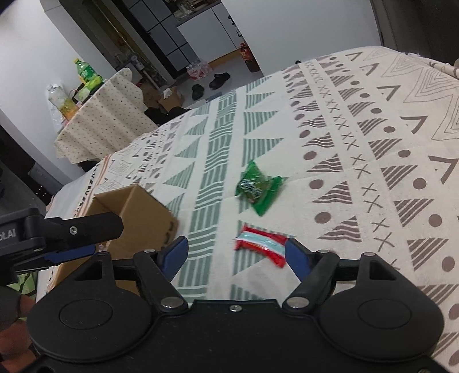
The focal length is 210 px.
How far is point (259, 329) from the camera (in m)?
0.05
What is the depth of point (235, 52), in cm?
222.6
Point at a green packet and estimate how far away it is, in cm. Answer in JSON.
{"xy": [260, 189], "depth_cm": 25.8}
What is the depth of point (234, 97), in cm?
50.4
